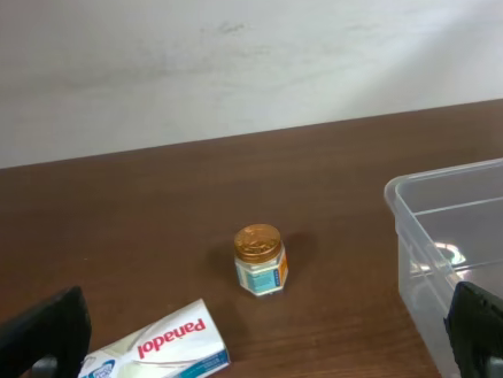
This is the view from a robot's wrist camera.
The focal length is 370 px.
Question: Is the breadth of the jar smaller than 30 millimeters?
Answer: No.

Question: camera to the box at <175, 348> distance pls
Answer: 259 millimeters.

